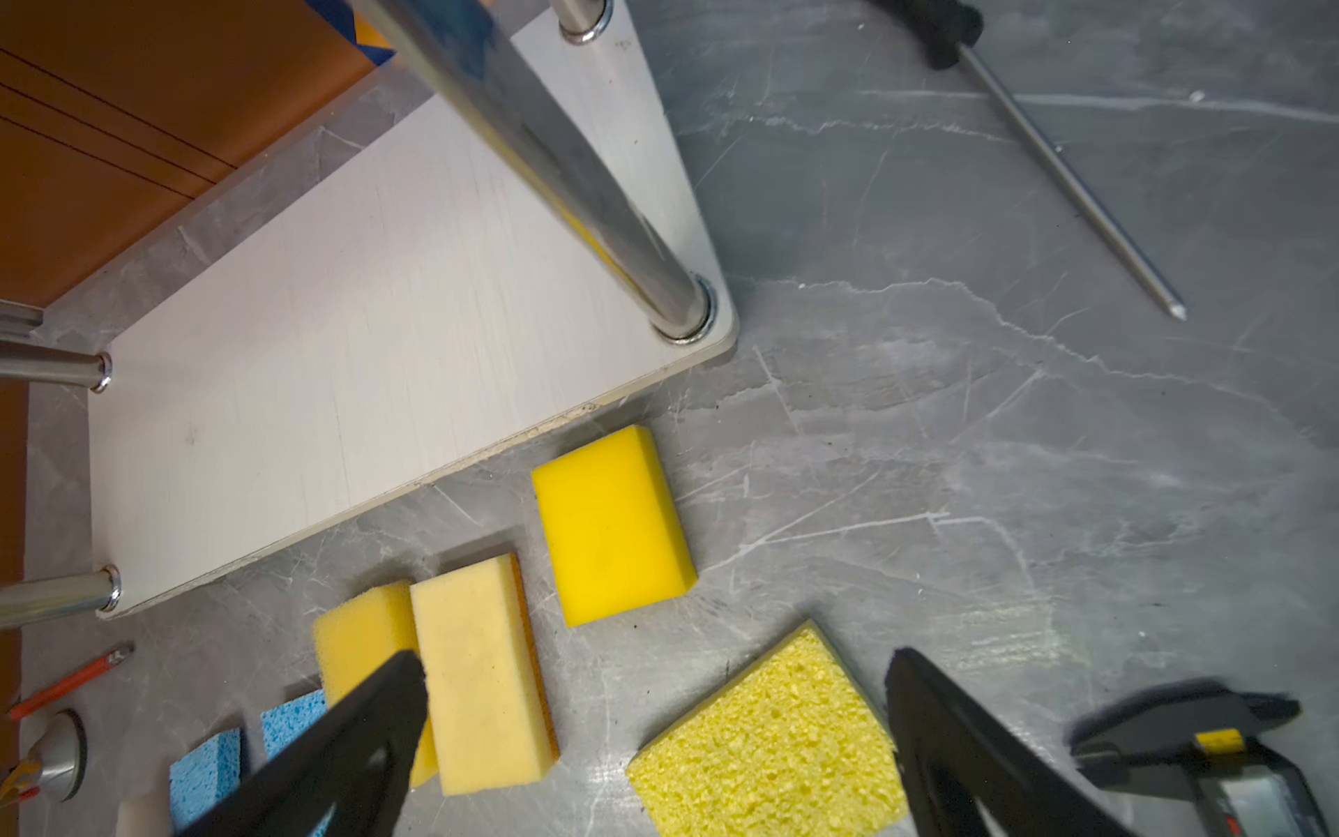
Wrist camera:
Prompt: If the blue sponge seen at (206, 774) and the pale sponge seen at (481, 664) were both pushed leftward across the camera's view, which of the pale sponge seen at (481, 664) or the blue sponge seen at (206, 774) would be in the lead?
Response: The blue sponge.

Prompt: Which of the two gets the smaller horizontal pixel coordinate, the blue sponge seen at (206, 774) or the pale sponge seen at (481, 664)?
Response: The blue sponge.

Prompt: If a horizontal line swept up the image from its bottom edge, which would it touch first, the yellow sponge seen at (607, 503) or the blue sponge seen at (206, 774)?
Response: The blue sponge.

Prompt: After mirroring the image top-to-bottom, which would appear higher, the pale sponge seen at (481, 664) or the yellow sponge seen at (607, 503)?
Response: The pale sponge.

